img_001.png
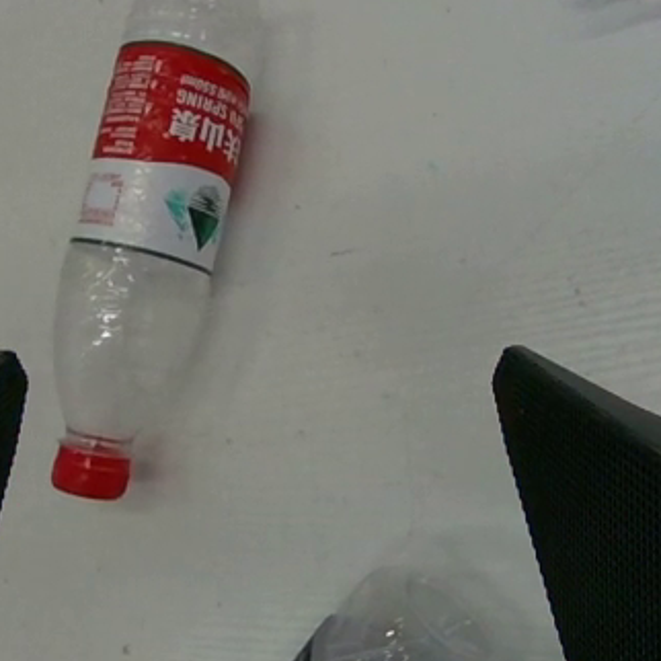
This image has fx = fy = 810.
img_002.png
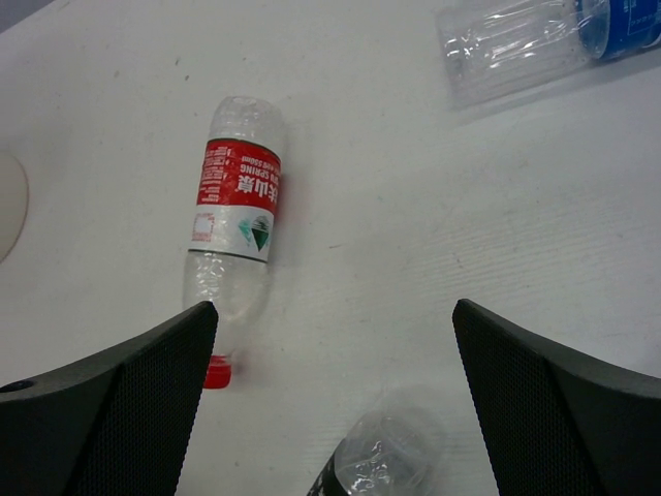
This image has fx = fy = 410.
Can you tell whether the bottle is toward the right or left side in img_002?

left

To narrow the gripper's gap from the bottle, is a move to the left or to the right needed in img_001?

left

